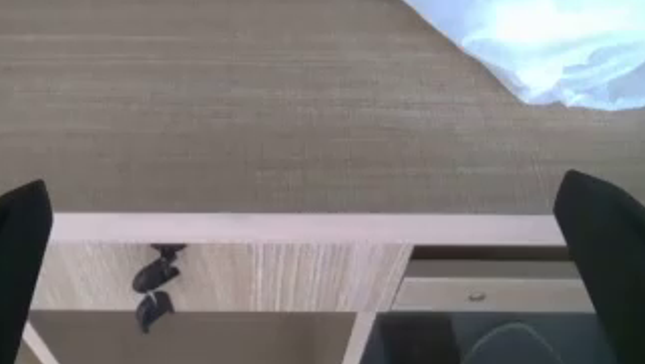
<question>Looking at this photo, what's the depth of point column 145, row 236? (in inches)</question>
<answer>12.4 in</answer>
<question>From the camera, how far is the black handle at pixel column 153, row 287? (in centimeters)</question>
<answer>35.1 cm</answer>
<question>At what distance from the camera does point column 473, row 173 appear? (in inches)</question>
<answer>13.5 in</answer>
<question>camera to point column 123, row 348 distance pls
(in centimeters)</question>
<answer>79.2 cm</answer>
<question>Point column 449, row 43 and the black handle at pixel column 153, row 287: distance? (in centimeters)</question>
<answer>22.0 cm</answer>
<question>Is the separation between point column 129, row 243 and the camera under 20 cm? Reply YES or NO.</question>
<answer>NO</answer>
